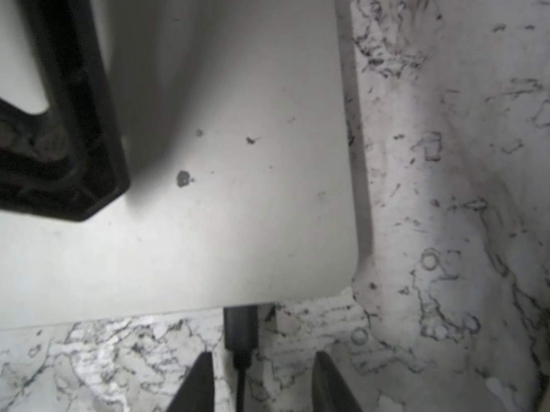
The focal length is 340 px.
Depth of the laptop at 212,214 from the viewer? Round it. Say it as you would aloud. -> nine centimetres
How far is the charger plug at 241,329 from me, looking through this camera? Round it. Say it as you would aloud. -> ten centimetres
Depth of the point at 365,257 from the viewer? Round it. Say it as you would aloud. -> eleven centimetres
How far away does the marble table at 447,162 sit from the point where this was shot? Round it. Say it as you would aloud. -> eleven centimetres
